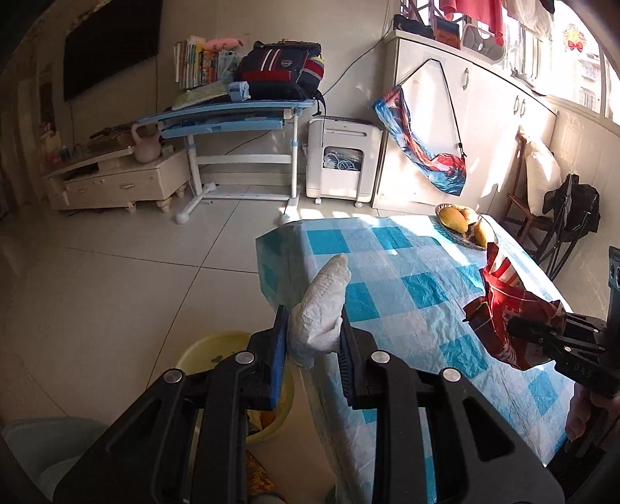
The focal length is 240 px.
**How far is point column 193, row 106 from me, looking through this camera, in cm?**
79.7 centimetres

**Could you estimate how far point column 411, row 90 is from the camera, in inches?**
34.2 inches

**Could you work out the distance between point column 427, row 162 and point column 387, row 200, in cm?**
33.1 centimetres

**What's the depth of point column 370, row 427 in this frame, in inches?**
6.5 inches

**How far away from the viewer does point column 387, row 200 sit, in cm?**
128.6 centimetres

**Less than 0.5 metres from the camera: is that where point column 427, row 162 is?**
no

